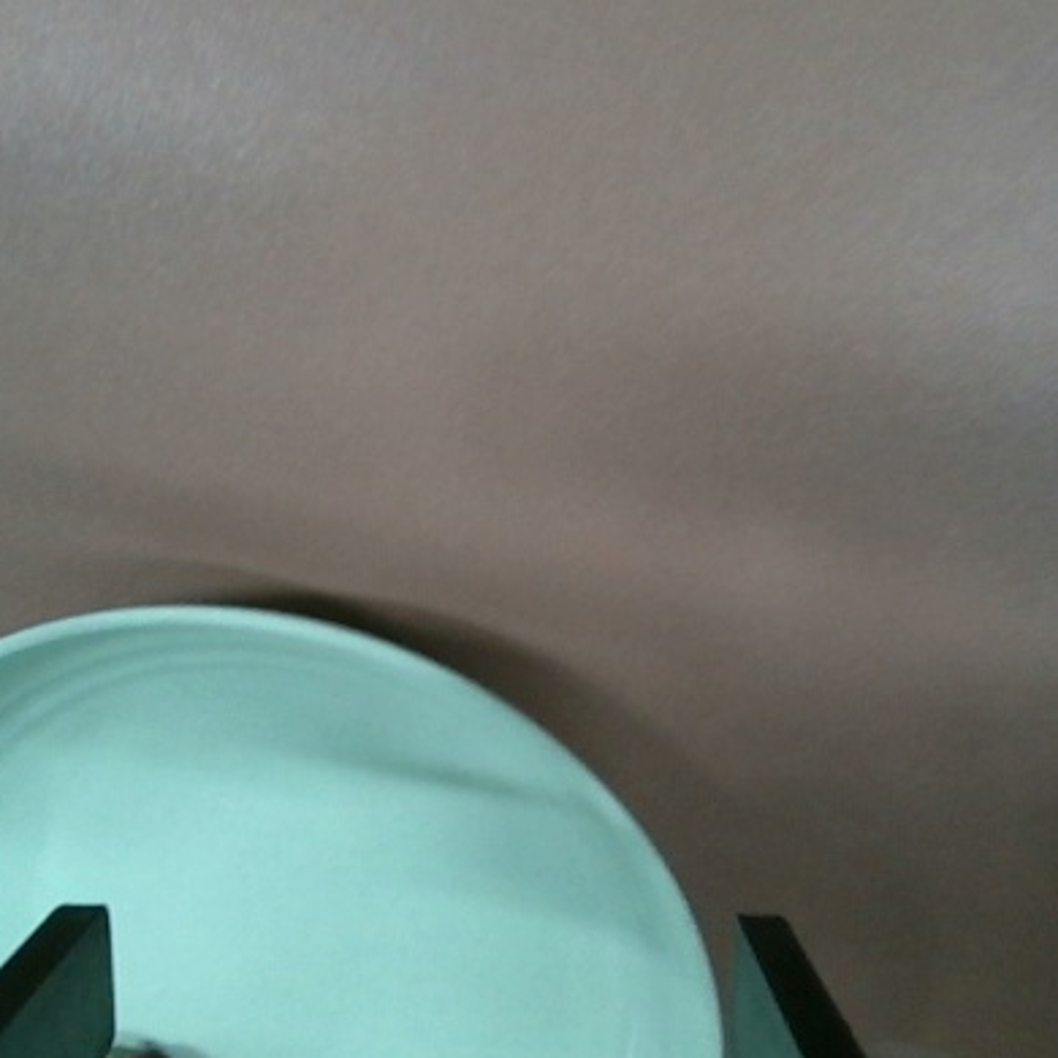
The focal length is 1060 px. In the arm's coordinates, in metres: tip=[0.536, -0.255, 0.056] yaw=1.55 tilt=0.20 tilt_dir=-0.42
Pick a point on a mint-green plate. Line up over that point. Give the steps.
Mint-green plate: pixel (427, 866)
Where the gripper would land: (459, 804)
Offset right in the picture ≈ -0.008 m
Offset up in the picture ≈ -0.015 m
Picture right, in the arm's axes = (cos(yaw), sin(yaw)) = (cos(1.55), sin(1.55)) = (0.021, 1.000)
Picture up, in the arm's axes = (-sin(yaw), cos(yaw)) = (-1.000, 0.021)
Move = offset right · picture right + offset up · picture up = -0.008 · (0.021, 1.000) + (-0.015) · (-1.000, 0.021) = (0.015, -0.008) m
New position = tip + move = (0.536, -0.255) + (0.015, -0.008) = (0.551, -0.263) m
Length of the move = √(0.015² + (-0.008)²) = 0.017 m
Lined up to begin with (within 0.02 m)? 0.017 < 0.02, so yes
